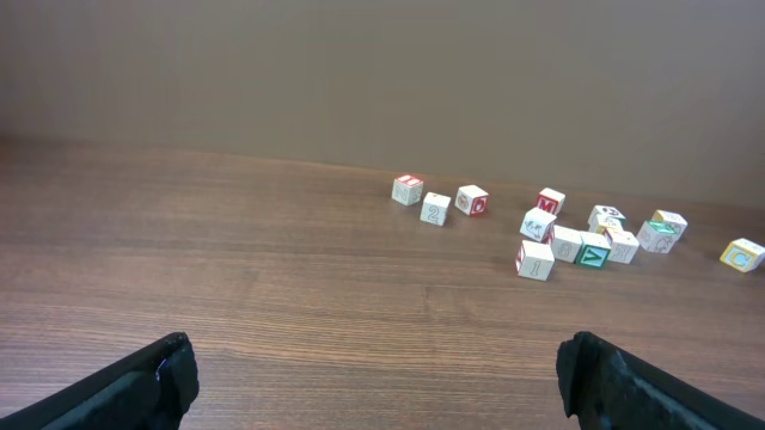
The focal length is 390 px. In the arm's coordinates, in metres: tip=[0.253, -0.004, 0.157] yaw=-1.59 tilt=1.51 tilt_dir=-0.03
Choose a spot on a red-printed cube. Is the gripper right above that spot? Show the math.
Red-printed cube: pixel (407, 189)
Where the gripper would land: below the picture
Offset right in the picture ~ 0.050 m
Offset up in the picture ~ 0.407 m
Picture right, in the arm's axes = (cos(yaw), sin(yaw)) = (cos(-1.59), sin(-1.59)) = (-0.019, -1.000)
Picture up, in the arm's axes = (-sin(yaw), cos(yaw)) = (1.000, -0.019)
Move = offset right * picture right + offset up * picture up = 0.050 * (-0.019, -1.000) + 0.407 * (1.000, -0.019) = (0.406, -0.058) m
Goal = tip + move = (0.253, -0.004) + (0.406, -0.058) = (0.659, -0.062) m
Length of the move = sqrt(0.406**2 + (-0.058)**2) = 0.410 m
Lined up (within 0.02 m)? 0.410 >= 0.02, so no
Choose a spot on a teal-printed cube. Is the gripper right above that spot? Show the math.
Teal-printed cube: pixel (594, 252)
Where the gripper would land: below the picture
Offset right in the picture ~ 0.264 m
Offset up in the picture ~ 0.300 m
Picture right, in the arm's axes = (cos(yaw), sin(yaw)) = (cos(-1.59), sin(-1.59)) = (-0.019, -1.000)
Picture up, in the arm's axes = (-sin(yaw), cos(yaw)) = (1.000, -0.019)
Move = offset right * picture right + offset up * picture up = 0.264 * (-0.019, -1.000) + 0.300 * (1.000, -0.019) = (0.295, -0.270) m
Goal = tip + move = (0.253, -0.004) + (0.295, -0.270) = (0.548, -0.274) m
Length of the move = sqrt(0.295**2 + (-0.270)**2) = 0.400 m
Lined up (within 0.02 m)? 0.400 >= 0.02, so no
